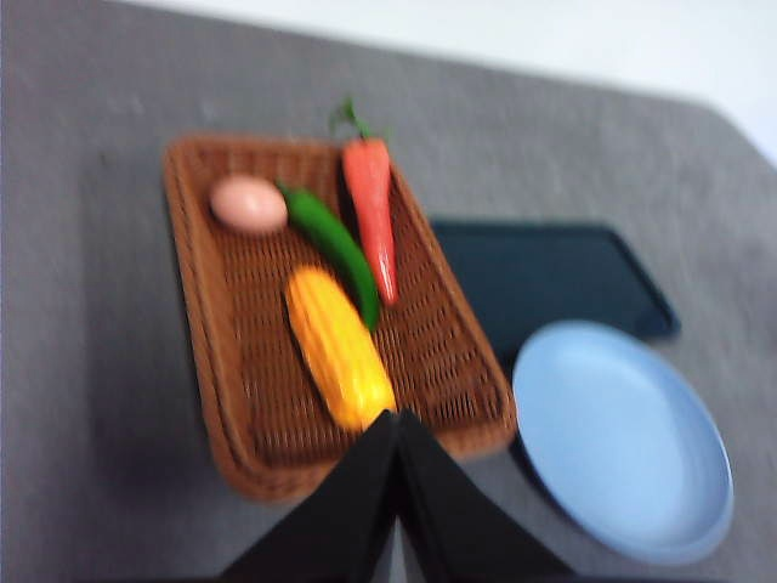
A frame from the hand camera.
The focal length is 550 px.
1. Forward gap along the gripper's pointing direction between gripper tips and the long green pepper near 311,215 (inches)? Just the number.
13.4
2. hand lined up w/ the long green pepper to within 1 in?
No
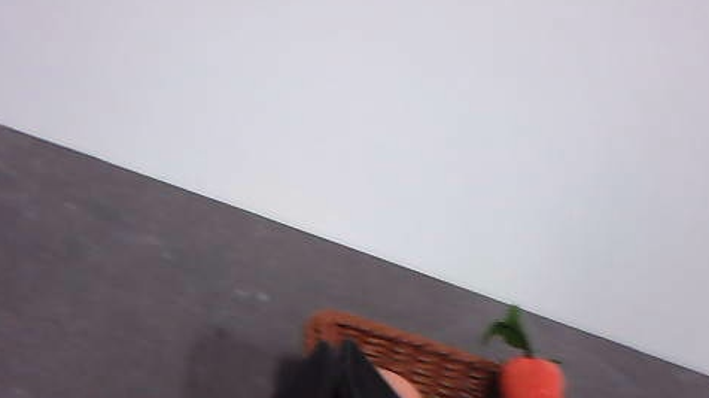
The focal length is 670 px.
3. Forward gap along the gripper's pointing direction between gripper tips and the wicker basket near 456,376 (inches)? Just the number.
11.5
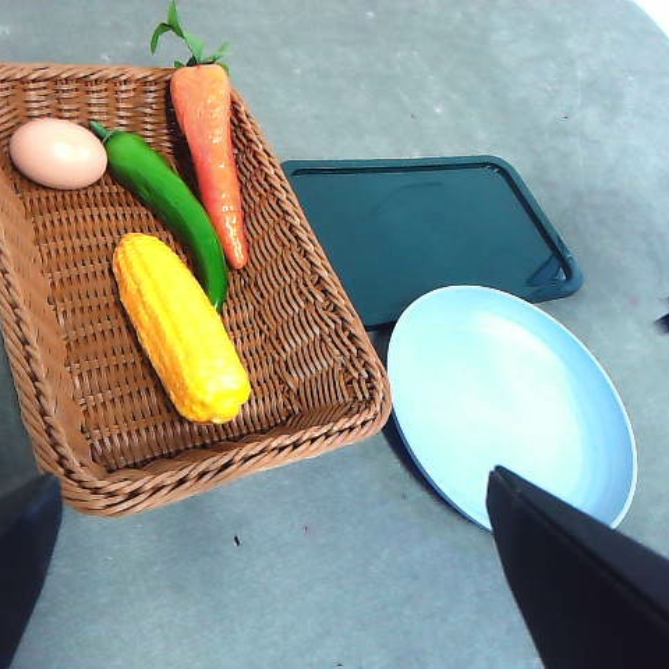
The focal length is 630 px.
4. Forward gap along the gripper's pointing direction between gripper tips and the red-orange carrot near 200,82 (inches)? Just the number.
13.9
